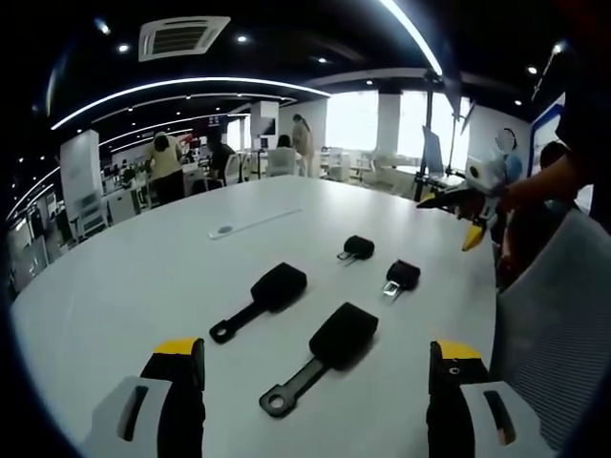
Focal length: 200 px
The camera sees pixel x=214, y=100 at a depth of 4.0 m.
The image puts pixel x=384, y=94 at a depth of 3.5 m.
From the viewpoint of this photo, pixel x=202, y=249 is 0.4 m away.
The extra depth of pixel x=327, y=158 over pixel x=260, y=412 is 3.9 m.
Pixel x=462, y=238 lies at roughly 0.5 m from the camera.
